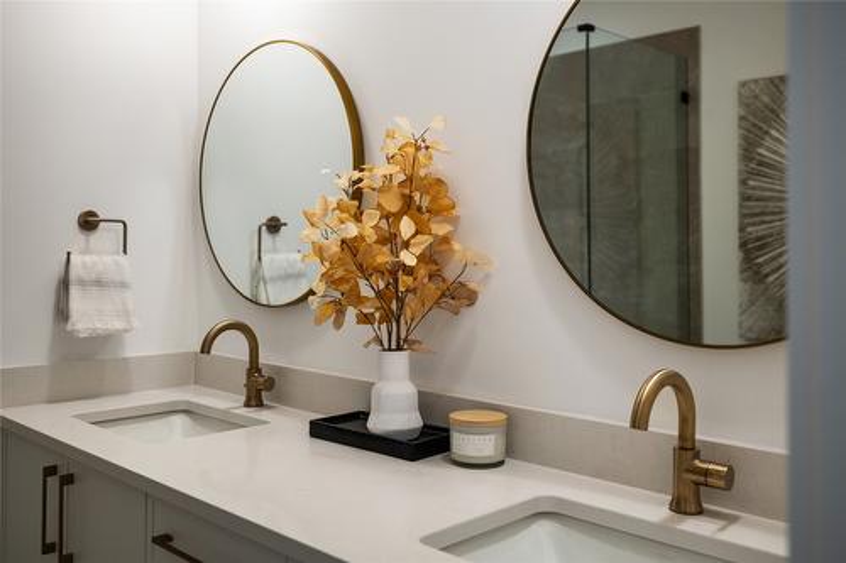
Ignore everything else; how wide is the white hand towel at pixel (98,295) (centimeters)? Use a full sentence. The span of the white hand towel at pixel (98,295) from edge to edge is 21.2 cm.
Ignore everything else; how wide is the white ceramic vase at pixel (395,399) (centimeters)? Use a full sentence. The span of the white ceramic vase at pixel (395,399) from edge to edge is 9.7 cm.
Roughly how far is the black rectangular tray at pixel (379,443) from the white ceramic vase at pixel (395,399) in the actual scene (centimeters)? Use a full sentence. Going straight from the black rectangular tray at pixel (379,443) to the white ceramic vase at pixel (395,399) covers 9.8 cm.
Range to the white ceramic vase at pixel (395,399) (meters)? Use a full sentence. The range from the camera to the white ceramic vase at pixel (395,399) is 2.565 m.
